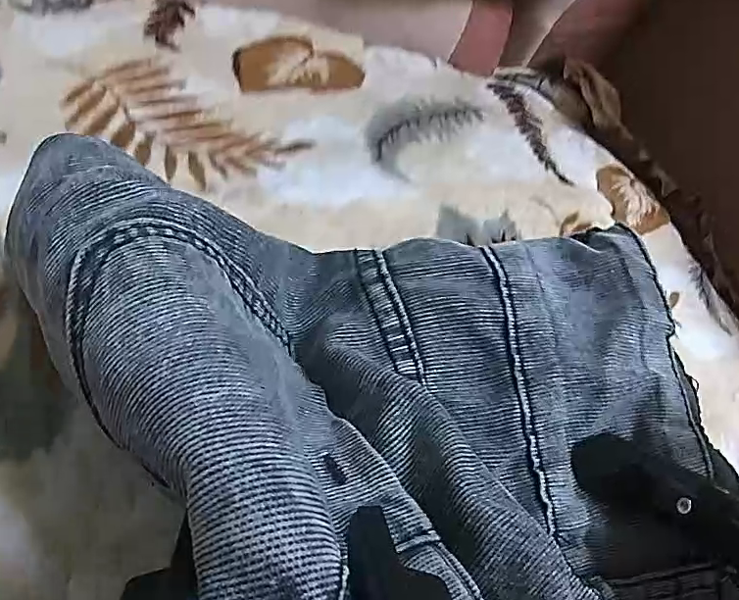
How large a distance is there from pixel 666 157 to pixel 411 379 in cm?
71.1

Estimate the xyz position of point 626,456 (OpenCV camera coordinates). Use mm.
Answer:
(84, 47, 177)

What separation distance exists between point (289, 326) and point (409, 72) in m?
0.515

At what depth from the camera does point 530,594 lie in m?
0.130

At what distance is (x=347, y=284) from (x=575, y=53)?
744 mm

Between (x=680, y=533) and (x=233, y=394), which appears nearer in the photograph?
(x=233, y=394)

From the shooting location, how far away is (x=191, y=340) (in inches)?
4.55

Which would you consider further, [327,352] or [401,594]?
[327,352]

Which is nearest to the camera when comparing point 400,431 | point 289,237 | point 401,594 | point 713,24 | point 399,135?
point 401,594

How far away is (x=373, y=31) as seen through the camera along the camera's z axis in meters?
0.636

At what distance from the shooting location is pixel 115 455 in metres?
0.202

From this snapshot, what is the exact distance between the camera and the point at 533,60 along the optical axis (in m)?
0.775

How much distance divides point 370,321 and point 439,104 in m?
0.446

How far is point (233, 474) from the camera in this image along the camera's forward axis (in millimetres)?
102

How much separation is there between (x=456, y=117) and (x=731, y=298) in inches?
14.76

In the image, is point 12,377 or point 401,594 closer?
point 401,594

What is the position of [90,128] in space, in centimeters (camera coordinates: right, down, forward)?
(-16.6, -10.9, 33.1)

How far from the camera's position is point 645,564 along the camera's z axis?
0.171m

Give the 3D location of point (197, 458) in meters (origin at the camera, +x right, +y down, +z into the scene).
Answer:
(-0.030, 0.028, 0.101)

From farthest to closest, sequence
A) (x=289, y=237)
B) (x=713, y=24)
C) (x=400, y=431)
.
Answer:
(x=713, y=24), (x=289, y=237), (x=400, y=431)

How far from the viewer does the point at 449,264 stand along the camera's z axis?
214 mm

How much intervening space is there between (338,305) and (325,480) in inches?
3.20

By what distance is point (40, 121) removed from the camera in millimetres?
317
